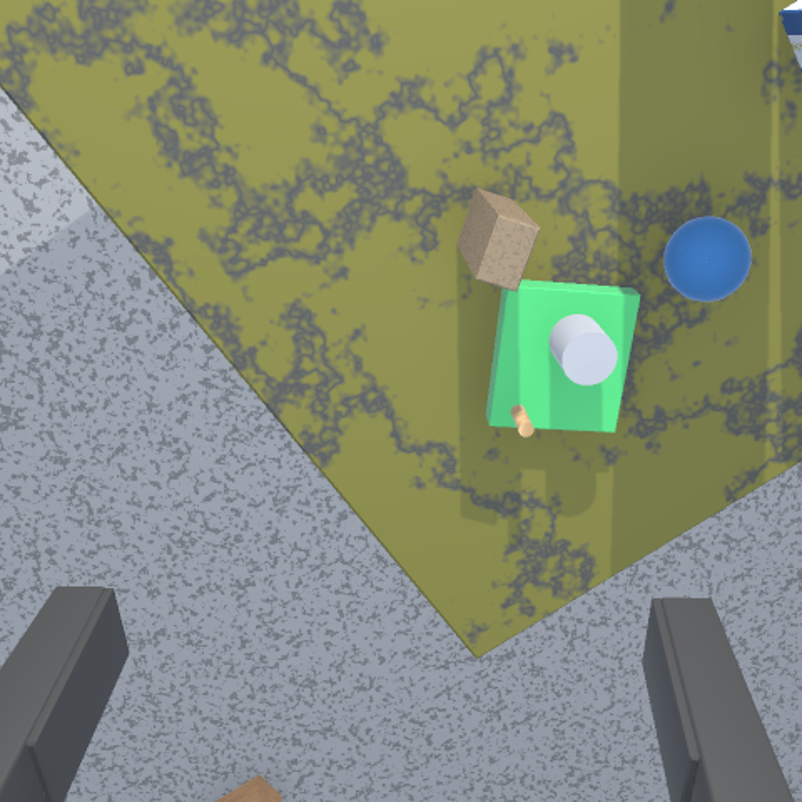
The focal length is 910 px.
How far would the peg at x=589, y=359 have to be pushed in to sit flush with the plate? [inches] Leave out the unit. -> 1
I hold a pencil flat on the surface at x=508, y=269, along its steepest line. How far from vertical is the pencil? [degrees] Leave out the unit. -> 90
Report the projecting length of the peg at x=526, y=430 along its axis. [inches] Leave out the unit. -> 1
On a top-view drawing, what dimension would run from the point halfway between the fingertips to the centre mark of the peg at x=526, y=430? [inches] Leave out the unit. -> 5
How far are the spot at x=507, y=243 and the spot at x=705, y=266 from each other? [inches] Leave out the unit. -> 4
